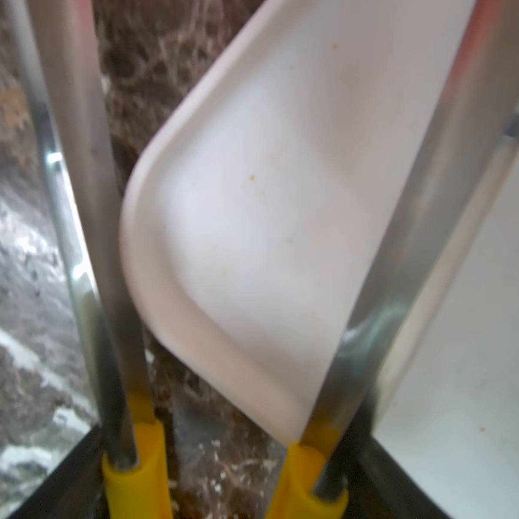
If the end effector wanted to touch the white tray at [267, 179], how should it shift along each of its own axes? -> right: 1.1 centimetres / up: 7.0 centimetres / forward: 2.1 centimetres
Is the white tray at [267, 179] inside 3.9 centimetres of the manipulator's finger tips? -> no
